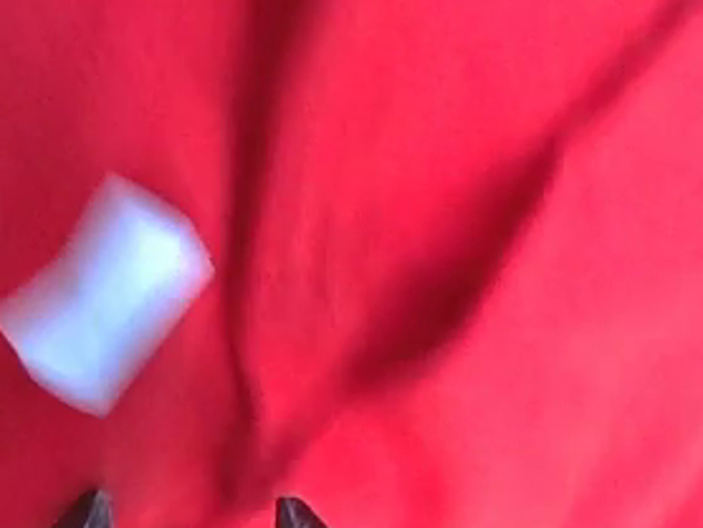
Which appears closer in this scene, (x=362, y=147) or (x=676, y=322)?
(x=362, y=147)

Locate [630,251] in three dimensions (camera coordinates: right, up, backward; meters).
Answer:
(0.045, 0.002, -0.170)

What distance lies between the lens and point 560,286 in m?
0.165

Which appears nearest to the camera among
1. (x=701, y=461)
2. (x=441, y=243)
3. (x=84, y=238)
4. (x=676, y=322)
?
(x=84, y=238)

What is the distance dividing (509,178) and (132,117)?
60mm

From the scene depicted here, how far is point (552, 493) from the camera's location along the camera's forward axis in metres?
0.187

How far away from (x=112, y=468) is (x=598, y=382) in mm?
86

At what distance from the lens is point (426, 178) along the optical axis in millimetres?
149

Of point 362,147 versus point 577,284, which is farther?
point 577,284

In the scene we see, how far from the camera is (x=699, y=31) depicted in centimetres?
16.0

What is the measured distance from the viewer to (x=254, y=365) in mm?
146

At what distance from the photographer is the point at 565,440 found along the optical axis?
0.593ft

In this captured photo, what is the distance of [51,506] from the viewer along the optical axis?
14.3cm

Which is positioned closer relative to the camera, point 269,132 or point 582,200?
point 269,132

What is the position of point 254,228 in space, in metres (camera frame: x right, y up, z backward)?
(-0.014, 0.005, -0.138)

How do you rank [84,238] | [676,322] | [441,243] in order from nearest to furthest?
[84,238], [441,243], [676,322]

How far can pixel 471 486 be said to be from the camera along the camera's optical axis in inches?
6.88

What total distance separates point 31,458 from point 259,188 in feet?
0.170

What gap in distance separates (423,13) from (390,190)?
2.4 cm

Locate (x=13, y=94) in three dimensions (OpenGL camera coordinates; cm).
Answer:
(-4.0, 2.1, -11.7)

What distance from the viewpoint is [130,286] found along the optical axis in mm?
134

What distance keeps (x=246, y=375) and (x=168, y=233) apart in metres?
0.027

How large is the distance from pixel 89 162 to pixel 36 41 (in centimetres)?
1.7
